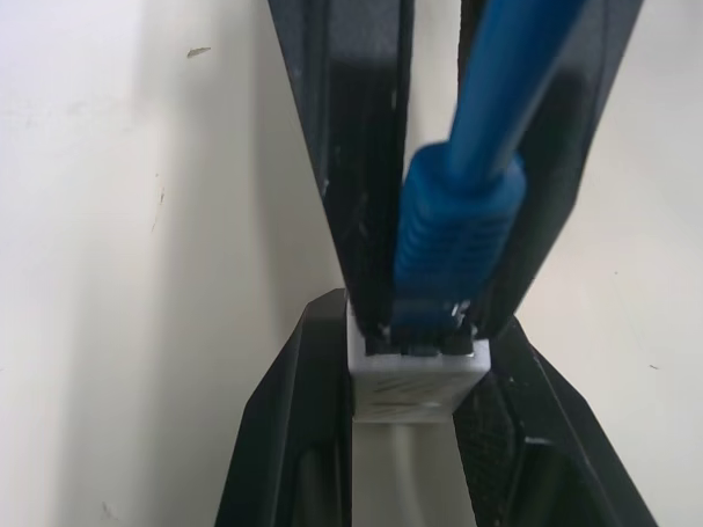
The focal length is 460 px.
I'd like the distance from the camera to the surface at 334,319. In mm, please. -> 76
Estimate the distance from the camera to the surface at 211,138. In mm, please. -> 124
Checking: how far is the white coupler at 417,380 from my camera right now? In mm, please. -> 68
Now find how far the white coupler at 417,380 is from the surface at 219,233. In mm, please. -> 65
